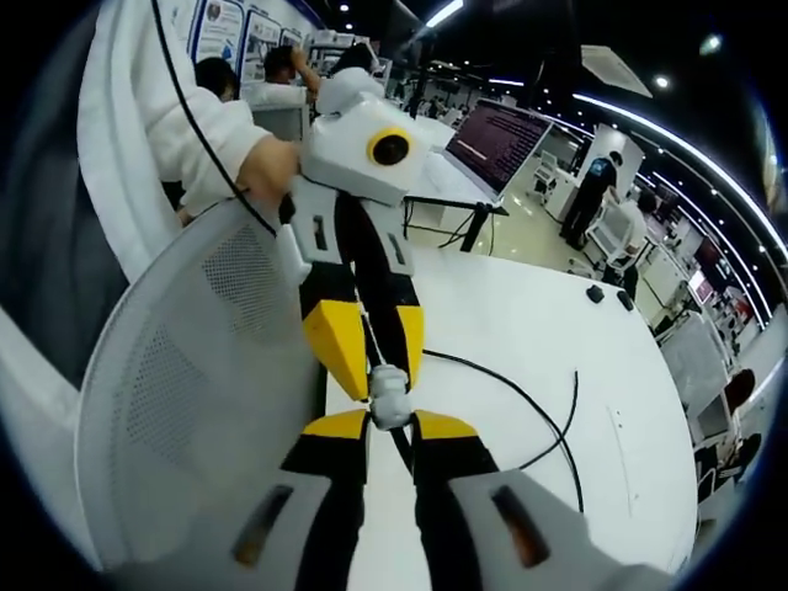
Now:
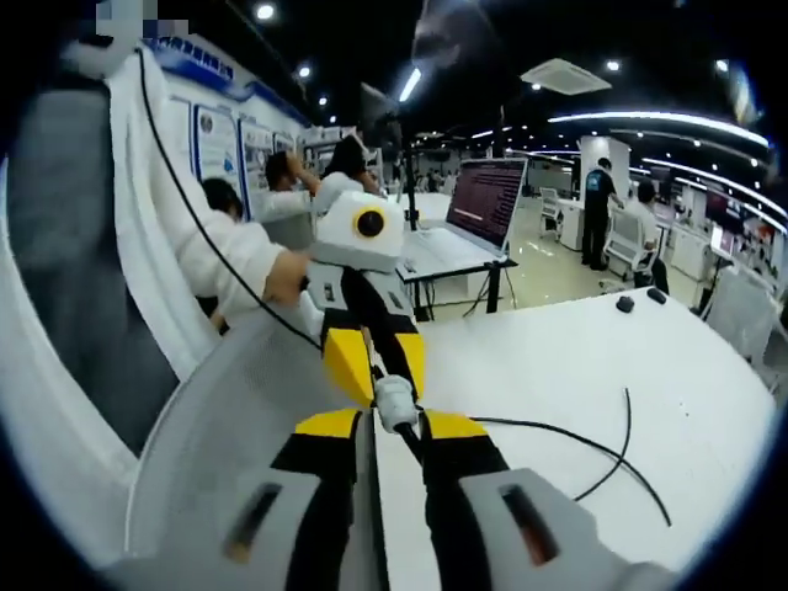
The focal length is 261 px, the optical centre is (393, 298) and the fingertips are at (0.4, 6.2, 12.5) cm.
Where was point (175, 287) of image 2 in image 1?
[138, 167]
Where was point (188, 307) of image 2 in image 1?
[150, 190]
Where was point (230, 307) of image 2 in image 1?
[198, 192]
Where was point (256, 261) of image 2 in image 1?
[235, 142]
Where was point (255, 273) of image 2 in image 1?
[231, 154]
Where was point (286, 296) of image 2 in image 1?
[262, 193]
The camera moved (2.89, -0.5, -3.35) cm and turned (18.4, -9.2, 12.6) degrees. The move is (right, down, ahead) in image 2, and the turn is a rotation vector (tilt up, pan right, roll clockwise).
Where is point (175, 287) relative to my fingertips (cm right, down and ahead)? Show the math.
Same point in image 1: (138, 167)
Lens distortion: too large to triangulate
Estimated depth: about 19.3 cm
Right of the camera: about -22.0 cm
Down from the camera: about -1.1 cm
Offset = (right, down, depth) - fingertips = (-22.0, -1.1, 19.3) - (0.4, 6.2, 12.5) = (-22.4, -7.3, 6.8) cm
Between the fingers? no
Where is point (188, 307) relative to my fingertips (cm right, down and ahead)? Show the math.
Same point in image 1: (150, 190)
Lens distortion: too large to triangulate
Estimated depth: about 20.8 cm
Right of the camera: about -21.2 cm
Down from the camera: about 0.9 cm
Offset = (right, down, depth) - fingertips = (-21.2, 0.9, 20.8) - (0.4, 6.2, 12.5) = (-21.6, -5.3, 8.3) cm
Between the fingers? no
